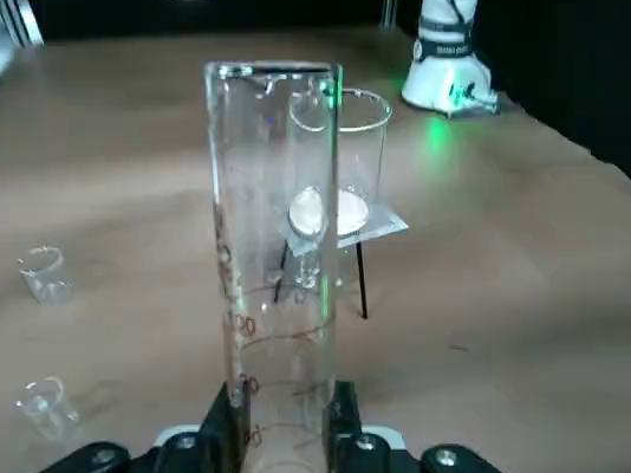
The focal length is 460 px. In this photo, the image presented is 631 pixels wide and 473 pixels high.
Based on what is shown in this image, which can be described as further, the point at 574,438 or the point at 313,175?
the point at 574,438

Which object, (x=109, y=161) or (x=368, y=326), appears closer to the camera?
(x=368, y=326)

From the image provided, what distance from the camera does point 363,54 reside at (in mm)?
1340

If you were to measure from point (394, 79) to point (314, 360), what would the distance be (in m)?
1.177

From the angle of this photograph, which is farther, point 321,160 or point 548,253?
point 548,253

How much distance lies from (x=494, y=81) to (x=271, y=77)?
116.1cm

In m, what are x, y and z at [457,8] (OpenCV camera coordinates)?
(0.285, -0.455, 0.931)

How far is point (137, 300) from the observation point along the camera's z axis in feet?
1.888

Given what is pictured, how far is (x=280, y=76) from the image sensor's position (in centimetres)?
10.0

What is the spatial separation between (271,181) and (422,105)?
101.1 cm

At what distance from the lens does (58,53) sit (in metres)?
1.295

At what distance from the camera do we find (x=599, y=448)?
43.7 cm

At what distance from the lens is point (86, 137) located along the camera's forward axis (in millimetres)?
911

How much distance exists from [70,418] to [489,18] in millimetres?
1182

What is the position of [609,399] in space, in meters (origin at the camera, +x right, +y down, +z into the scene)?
(0.315, 0.174, 0.481)

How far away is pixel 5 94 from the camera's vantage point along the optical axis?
1.067 m

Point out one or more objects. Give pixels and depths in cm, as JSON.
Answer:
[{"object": "graduated cylinder", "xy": [277, 251], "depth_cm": 11.0}]

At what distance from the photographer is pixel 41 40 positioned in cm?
135.6
